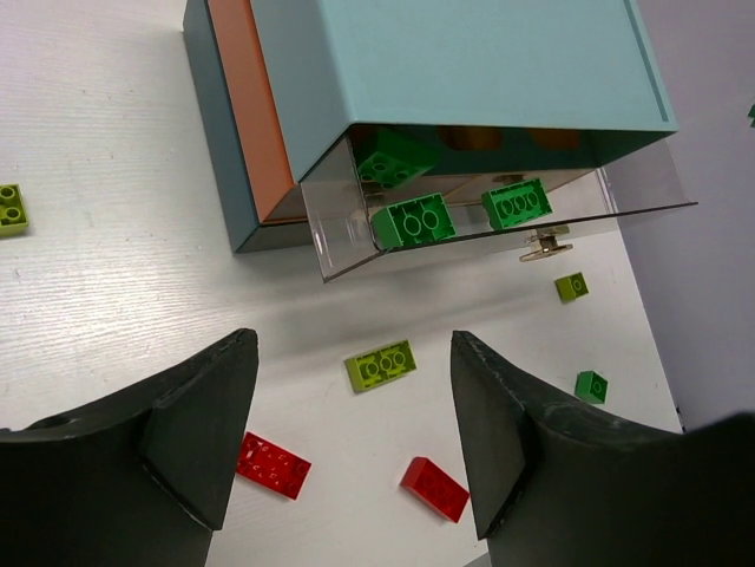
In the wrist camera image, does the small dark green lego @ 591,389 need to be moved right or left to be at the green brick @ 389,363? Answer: left
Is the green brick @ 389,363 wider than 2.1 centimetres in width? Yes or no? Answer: yes
